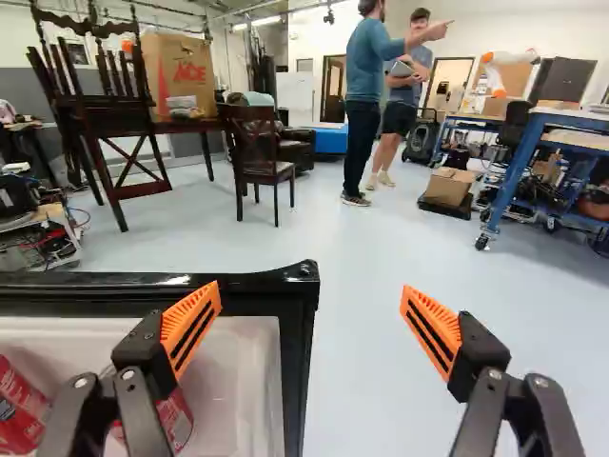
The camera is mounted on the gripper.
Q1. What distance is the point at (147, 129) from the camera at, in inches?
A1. Around 61.8 inches.

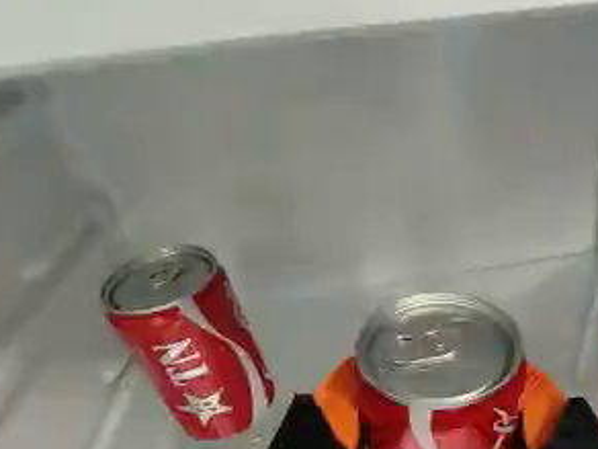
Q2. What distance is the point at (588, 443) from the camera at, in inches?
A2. Around 4.3 inches.

